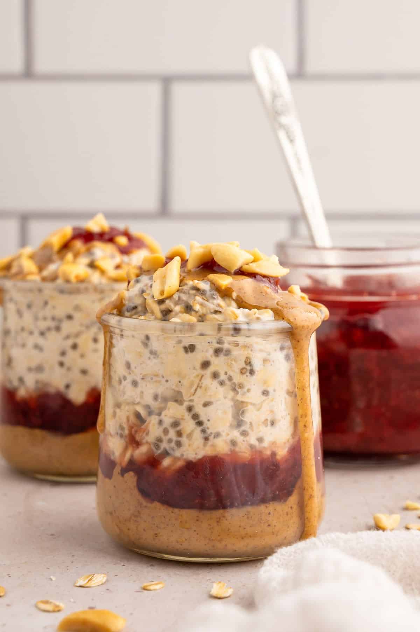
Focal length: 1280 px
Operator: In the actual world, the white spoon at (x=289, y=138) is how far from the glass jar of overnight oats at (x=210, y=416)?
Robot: Around 17.0 cm
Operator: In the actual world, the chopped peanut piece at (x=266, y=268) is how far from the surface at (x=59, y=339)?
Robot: Around 9.6 cm
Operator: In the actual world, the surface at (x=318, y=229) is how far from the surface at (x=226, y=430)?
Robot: Around 15.1 cm
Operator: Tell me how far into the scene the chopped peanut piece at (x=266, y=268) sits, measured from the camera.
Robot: Around 41.1 cm
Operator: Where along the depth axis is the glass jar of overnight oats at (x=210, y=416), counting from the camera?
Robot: Around 38.7 cm
